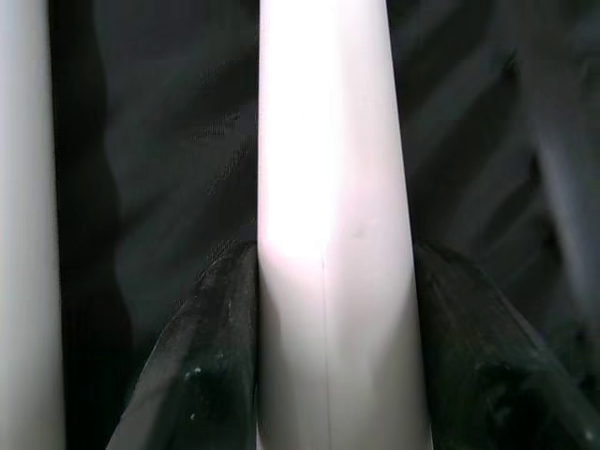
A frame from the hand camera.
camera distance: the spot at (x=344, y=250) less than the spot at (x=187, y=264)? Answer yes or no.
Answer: Yes.
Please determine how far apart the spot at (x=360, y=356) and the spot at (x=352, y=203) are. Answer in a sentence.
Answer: The direct distance between the spot at (x=360, y=356) and the spot at (x=352, y=203) works out to 2.9 centimetres.
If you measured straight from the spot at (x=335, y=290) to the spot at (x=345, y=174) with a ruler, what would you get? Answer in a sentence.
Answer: As the crow flies, the spot at (x=335, y=290) to the spot at (x=345, y=174) is 2.4 centimetres.
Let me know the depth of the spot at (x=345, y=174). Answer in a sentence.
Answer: The spot at (x=345, y=174) sits 7.9 centimetres from the camera.
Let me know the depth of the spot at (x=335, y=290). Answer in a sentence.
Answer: Looking through the camera, the spot at (x=335, y=290) is about 7.1 centimetres away.
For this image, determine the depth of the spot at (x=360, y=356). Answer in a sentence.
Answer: Measured from the camera, the spot at (x=360, y=356) is 6.8 centimetres away.
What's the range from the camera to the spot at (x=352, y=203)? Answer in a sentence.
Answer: The spot at (x=352, y=203) appears at a camera distance of 7.7 centimetres.
